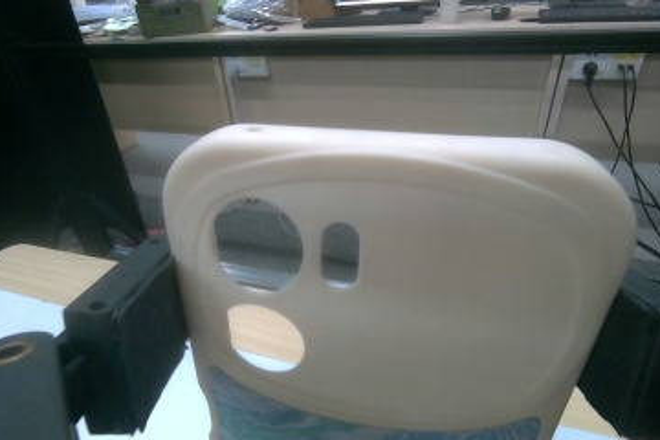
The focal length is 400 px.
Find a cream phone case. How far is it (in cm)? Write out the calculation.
Location: (393, 283)
Endpoints: (180, 282), (620, 282)
Size in pixels = 620 - 180 = 440 px
Physical size ~ 8.1 cm
Depth = focal length * physical size / size in pixels = 400 * 8.1 / 440 = 7.4 cm
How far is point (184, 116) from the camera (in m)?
1.75
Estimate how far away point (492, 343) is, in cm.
7.3
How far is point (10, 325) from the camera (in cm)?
41.5
